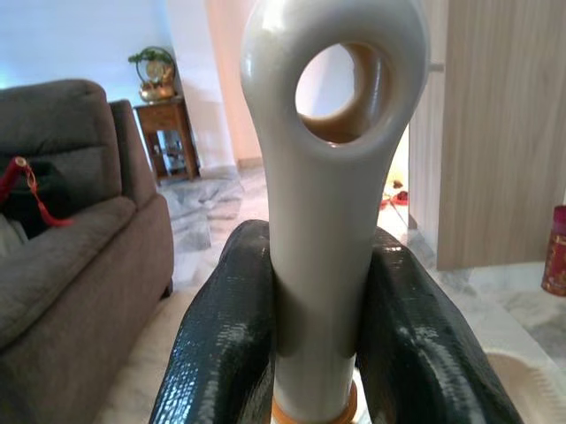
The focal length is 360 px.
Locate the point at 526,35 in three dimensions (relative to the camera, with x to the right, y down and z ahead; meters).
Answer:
(0.720, -0.523, 1.070)

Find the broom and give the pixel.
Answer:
[326, 177]

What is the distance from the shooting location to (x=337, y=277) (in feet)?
0.221

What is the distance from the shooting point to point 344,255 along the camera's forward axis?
66mm

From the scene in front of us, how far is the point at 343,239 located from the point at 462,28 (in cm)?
125.7

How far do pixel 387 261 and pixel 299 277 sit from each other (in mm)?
19

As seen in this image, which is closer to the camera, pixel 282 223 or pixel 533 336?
pixel 282 223

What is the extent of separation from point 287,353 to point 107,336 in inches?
40.89

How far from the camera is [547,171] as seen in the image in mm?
1236

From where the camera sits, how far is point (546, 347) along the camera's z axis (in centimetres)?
102.6

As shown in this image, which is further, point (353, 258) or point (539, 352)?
point (539, 352)

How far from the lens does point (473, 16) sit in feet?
3.463

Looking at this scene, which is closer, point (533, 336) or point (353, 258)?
point (353, 258)

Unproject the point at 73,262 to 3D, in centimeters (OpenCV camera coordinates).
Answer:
(-51.1, 12.5, 87.6)

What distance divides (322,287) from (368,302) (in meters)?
0.013

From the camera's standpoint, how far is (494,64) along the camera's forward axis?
1.102 m

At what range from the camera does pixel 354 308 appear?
7.4cm

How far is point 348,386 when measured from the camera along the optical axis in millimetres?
90
